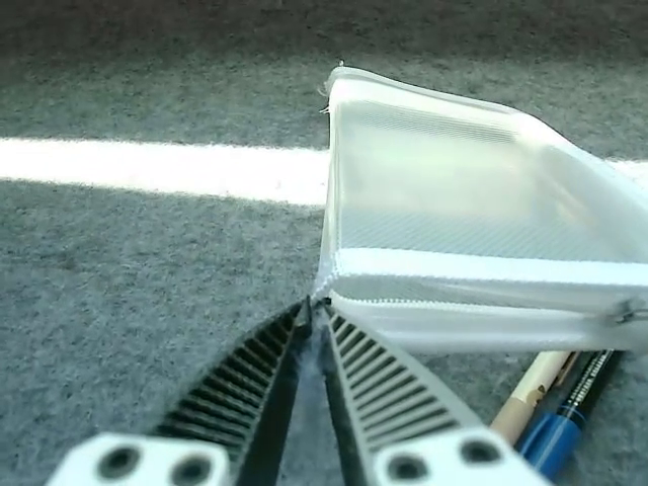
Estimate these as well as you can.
### Of the two, the point at (325, 161) and the point at (56, 43), which one is farther back?
The point at (56, 43)

### Calculate the distance from the point at (56, 43) to the point at (325, 161). Roughly is fine. Don't use digits.
Twenty-five centimetres

### the point at (244, 118) or the point at (318, 42) nearer to camera
The point at (244, 118)

### Is the point at (29, 30) further back in the scene than the point at (405, 456)? Yes or no?
Yes

### So is the point at (136, 70) further from the camera than 10 centimetres, would you say? Yes or no?
Yes

### how far away is the point at (244, 118) from the point at (29, 30)
Roughly is fine. Don't use digits.
Twenty-one centimetres

